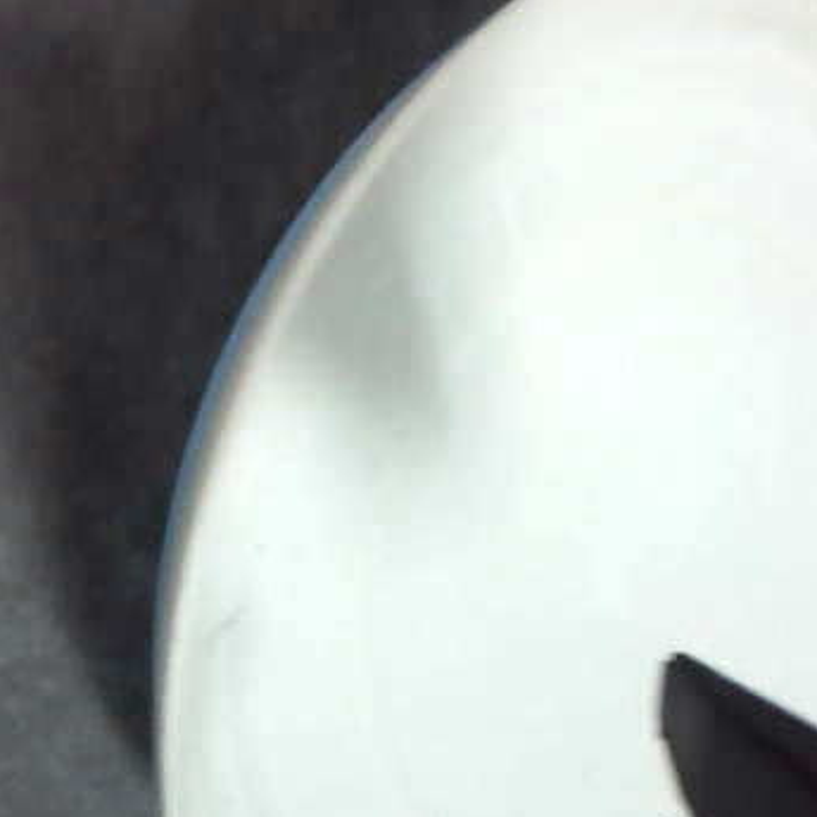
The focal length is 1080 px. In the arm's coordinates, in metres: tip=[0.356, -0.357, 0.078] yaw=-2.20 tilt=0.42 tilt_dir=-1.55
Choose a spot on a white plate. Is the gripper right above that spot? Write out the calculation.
White plate: pixel (621, 369)
Spot straight below the gripper: (213, 622)
Offset right in the picture ≈ 0.075 m
Offset up in the picture ≈ 0.033 m
Picture right, in the arm's axes = (cos(yaw), sin(yaw)) = (cos(-2.20), sin(-2.20)) = (-0.589, -0.808)
Picture up, in the arm's axes = (-sin(yaw), cos(yaw)) = (0.808, -0.589)
Move = offset right · picture right + offset up · picture up = 0.075 · (-0.589, -0.808) + 0.033 · (0.808, -0.589) = (-0.018, -0.080) m
New position = tip + move = (0.356, -0.357) + (-0.018, -0.080) = (0.338, -0.437) m
Length of the move = √((-0.018)² + (-0.080)²) = 0.082 m
Lined up (within 0.02 m)? 0.082 ≥ 0.02, so no
